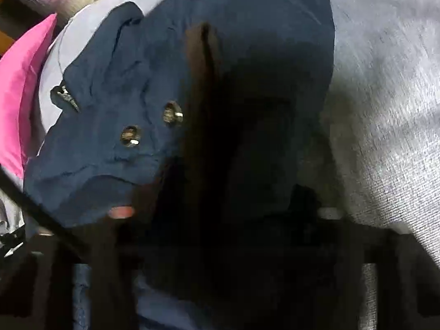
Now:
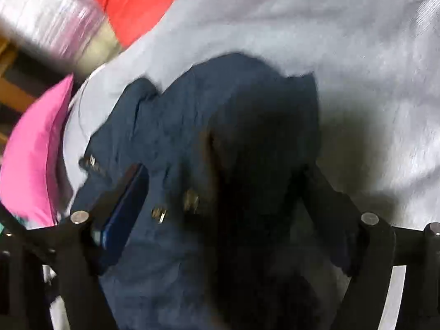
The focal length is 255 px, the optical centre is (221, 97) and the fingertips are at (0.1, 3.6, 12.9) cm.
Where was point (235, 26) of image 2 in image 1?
out of view
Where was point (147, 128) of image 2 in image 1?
[127, 50]
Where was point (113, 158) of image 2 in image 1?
[87, 86]
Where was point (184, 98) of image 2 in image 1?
[173, 12]
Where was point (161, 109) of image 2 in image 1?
[145, 28]
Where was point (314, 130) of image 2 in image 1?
[327, 39]
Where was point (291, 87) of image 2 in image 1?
out of view
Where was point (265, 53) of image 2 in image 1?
out of view
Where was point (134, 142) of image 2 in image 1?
[111, 68]
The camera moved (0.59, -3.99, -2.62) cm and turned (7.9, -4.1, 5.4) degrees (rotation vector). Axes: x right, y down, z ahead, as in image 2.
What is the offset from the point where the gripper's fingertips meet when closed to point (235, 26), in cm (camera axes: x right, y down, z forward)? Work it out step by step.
Match in image 1: out of view, so can't triangulate
Depth: about 27.6 cm
Right of the camera: about 1.5 cm
Down from the camera: about -8.0 cm
Offset = (right, down, depth) - fingertips = (1.5, -8.0, 27.6) - (0.1, 3.6, 12.9) = (1.4, -11.6, 14.7) cm
Is that point where the fingertips would close? no
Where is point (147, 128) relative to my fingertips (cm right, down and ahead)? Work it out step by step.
Match in image 1: (127, 50)
Lens distortion: too large to triangulate
Depth: about 27.1 cm
Right of the camera: about -8.2 cm
Down from the camera: about 3.4 cm
Offset = (right, down, depth) - fingertips = (-8.2, 3.4, 27.1) - (0.1, 3.6, 12.9) = (-8.3, -0.2, 14.2) cm
Is that point where the fingertips would close? no
